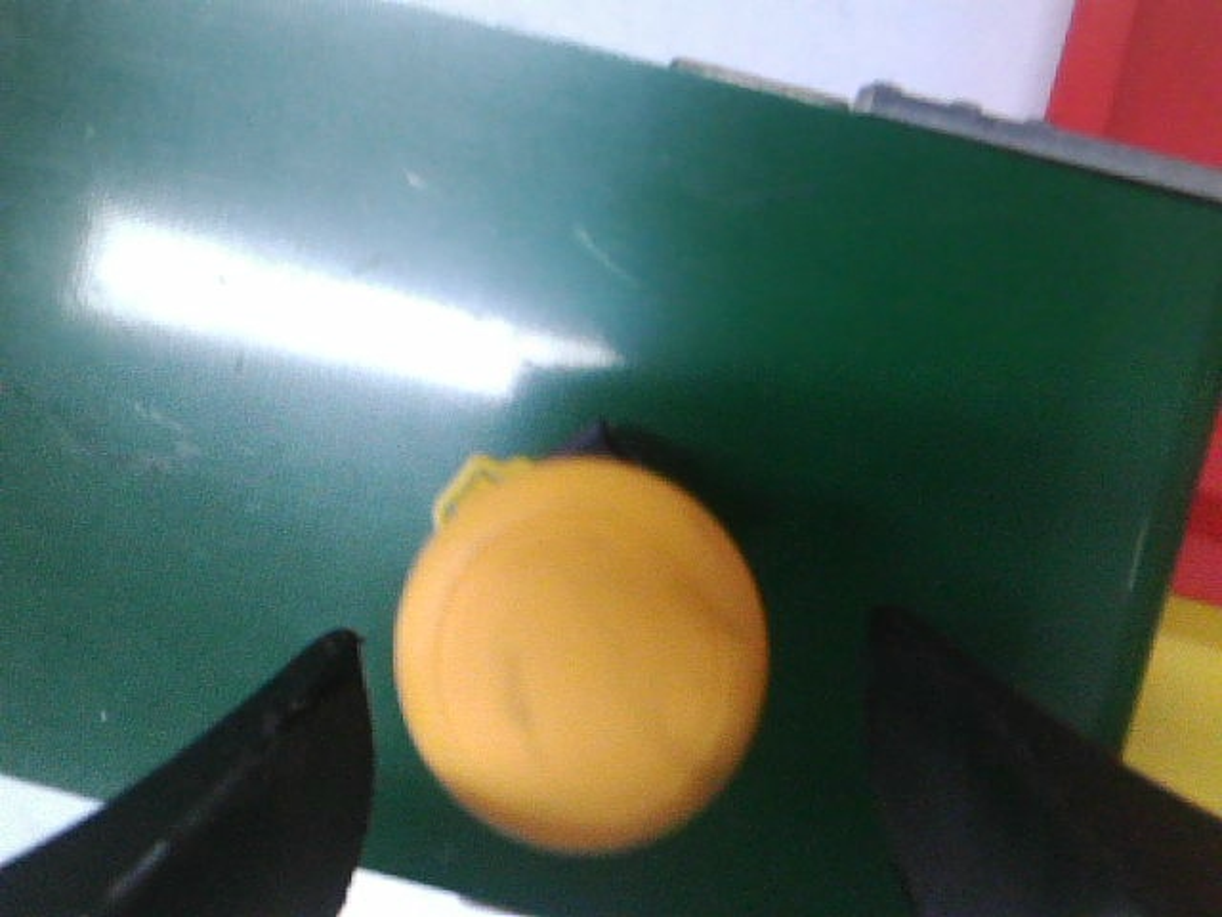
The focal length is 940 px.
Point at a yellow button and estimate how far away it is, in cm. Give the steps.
Position in the image: (583, 652)
Endpoints: (581, 455), (581, 853)
Size in the image = 853 − 455 = 398 px
Real size ≈ 4.2 cm
Depth = focal length × real size ÷ size in the image = 940 × 4.2 ÷ 398 = 9.9 cm
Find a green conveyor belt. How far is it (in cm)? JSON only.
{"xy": [289, 230], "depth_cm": 16.7}
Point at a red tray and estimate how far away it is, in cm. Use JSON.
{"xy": [1146, 79], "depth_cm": 22.9}
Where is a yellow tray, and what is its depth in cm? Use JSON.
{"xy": [1175, 717], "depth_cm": 23.4}
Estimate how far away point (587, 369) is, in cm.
16.7
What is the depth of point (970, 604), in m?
0.17
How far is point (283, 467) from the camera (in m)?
0.17
